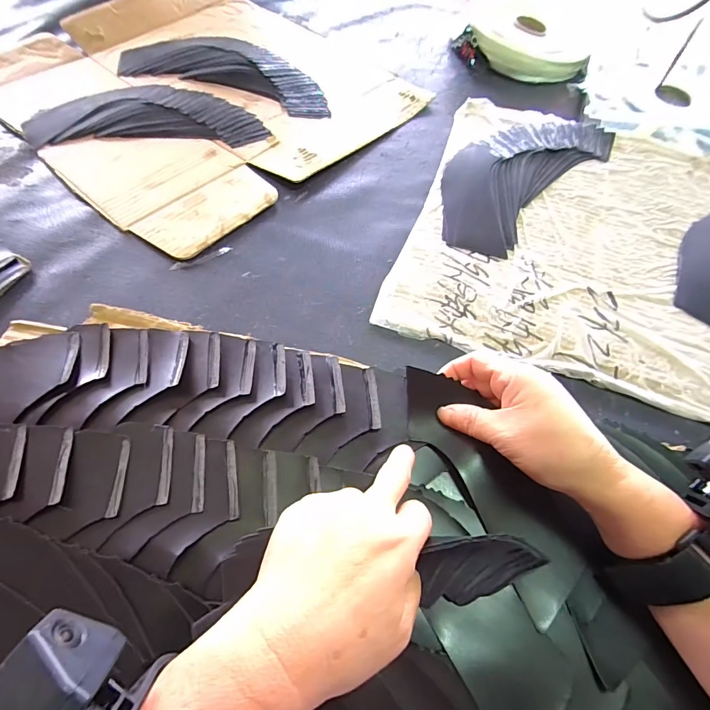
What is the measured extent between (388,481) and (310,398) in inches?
3.60

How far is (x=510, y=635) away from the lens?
0.219 m

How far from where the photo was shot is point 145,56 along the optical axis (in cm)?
54.7

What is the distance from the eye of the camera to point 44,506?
24.0cm

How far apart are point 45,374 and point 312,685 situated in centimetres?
27.0

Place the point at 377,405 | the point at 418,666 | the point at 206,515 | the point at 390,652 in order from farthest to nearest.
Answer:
the point at 377,405, the point at 206,515, the point at 418,666, the point at 390,652

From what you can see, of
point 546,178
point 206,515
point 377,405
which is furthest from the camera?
point 546,178

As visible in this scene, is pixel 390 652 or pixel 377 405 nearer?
pixel 390 652

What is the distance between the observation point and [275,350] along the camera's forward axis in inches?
12.26

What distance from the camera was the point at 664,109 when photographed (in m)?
0.510

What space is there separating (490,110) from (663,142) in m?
0.206

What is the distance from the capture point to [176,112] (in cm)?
47.7

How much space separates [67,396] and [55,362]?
34 mm

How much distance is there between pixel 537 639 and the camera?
0.219 metres

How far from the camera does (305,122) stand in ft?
1.580

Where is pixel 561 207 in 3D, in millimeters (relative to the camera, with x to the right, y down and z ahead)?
(214, -153, 418)

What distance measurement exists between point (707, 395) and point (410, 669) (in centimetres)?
31.3

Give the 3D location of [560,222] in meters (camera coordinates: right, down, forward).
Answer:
(0.208, -0.134, 0.408)

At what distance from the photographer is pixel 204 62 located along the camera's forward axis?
0.530 meters

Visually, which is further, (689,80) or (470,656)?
(689,80)

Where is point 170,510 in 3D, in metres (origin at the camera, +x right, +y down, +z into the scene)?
(-0.111, 0.094, 0.244)

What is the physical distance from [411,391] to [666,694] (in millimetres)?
208

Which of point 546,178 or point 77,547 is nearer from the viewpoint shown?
point 77,547
